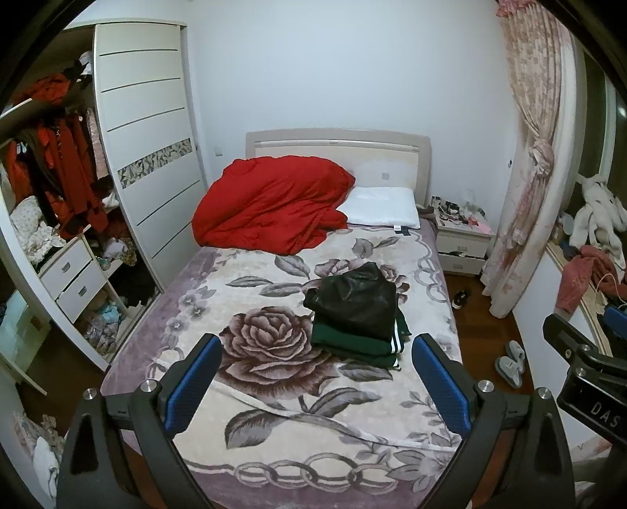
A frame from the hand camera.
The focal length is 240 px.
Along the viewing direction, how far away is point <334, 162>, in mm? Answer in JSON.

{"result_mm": 1564}

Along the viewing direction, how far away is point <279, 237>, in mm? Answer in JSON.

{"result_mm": 1214}

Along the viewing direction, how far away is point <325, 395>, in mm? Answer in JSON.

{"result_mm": 641}

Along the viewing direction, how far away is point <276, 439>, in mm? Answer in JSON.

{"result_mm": 528}

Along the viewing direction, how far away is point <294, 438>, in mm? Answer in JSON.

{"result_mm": 531}

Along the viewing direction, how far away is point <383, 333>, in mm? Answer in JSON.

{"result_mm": 691}

